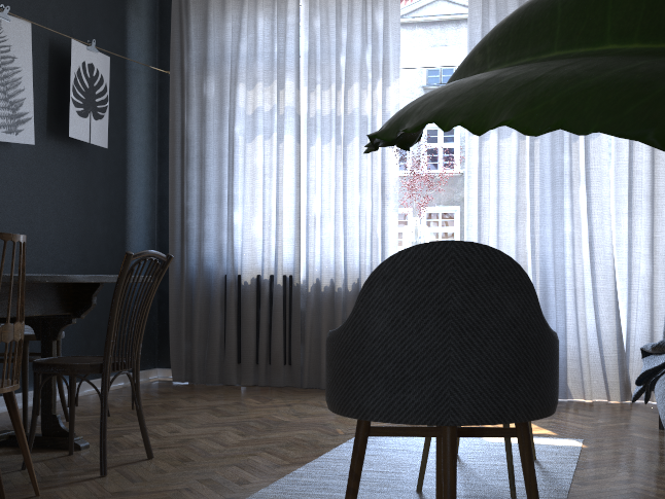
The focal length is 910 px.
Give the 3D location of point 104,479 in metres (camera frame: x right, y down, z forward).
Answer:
(-0.80, 0.81, 3.24)

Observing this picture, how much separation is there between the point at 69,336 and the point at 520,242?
2.77 metres

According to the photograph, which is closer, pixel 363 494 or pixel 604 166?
pixel 363 494

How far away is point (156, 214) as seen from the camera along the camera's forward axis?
654 cm

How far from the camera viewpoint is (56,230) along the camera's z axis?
5435 millimetres

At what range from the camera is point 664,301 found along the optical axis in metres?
5.27

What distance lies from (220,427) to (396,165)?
2.23 metres

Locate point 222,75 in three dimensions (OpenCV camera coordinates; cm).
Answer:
(-73, -116, 624)

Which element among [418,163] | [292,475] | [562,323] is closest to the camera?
[292,475]

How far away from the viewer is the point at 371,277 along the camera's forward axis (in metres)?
2.28

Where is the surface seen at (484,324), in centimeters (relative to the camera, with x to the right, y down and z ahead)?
(37, 18, 221)

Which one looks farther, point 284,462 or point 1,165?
point 1,165

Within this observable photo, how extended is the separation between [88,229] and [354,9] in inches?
86.2

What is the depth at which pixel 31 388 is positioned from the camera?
17.0 feet

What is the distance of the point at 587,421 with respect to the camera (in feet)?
15.0

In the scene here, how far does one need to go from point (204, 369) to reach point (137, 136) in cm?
165

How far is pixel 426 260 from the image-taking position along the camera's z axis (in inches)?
86.1

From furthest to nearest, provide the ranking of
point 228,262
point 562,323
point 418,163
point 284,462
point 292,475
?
point 228,262
point 418,163
point 562,323
point 284,462
point 292,475

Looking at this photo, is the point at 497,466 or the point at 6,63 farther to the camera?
the point at 6,63

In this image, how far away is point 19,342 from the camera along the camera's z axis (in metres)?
3.06

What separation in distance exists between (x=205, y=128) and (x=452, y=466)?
14.5 ft

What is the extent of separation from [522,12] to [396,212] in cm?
551

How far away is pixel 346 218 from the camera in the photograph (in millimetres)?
5871
